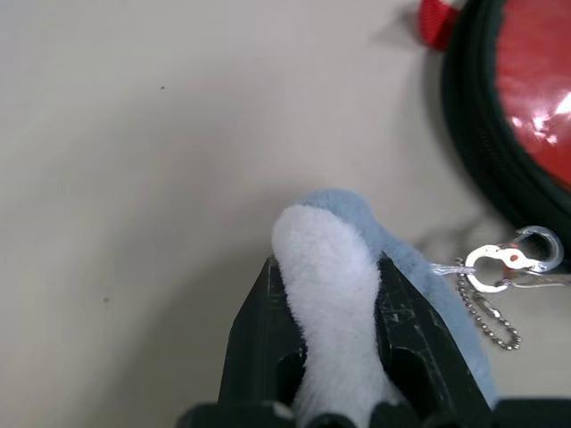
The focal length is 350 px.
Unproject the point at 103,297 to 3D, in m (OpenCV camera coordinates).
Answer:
(-0.066, 0.029, 0.128)

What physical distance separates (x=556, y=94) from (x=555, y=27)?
3.0cm

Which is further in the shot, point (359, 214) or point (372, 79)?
point (372, 79)

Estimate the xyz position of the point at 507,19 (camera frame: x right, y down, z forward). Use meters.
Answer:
(0.087, -0.078, 0.135)

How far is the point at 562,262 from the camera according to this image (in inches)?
4.57

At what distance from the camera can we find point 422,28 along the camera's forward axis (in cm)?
15.4

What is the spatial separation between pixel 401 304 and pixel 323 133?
0.309 ft

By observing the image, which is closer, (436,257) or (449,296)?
(449,296)

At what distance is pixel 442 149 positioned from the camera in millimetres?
141

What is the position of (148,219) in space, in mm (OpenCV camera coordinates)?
(-53, 1, 137)

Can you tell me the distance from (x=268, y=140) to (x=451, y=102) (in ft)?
0.244

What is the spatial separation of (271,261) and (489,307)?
0.084 m

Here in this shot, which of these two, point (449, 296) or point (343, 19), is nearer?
point (449, 296)

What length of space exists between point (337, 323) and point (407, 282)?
0.85 inches

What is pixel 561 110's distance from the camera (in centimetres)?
12.4

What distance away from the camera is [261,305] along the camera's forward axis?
0.070 m

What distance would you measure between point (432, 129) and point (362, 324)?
0.354ft

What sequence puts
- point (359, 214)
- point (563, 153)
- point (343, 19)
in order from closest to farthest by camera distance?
point (359, 214) < point (563, 153) < point (343, 19)

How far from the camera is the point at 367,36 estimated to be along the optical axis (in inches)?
6.32

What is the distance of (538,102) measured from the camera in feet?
0.412

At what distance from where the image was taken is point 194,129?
0.149 meters

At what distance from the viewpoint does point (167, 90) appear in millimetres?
157

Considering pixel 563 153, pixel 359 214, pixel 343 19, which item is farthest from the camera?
pixel 343 19
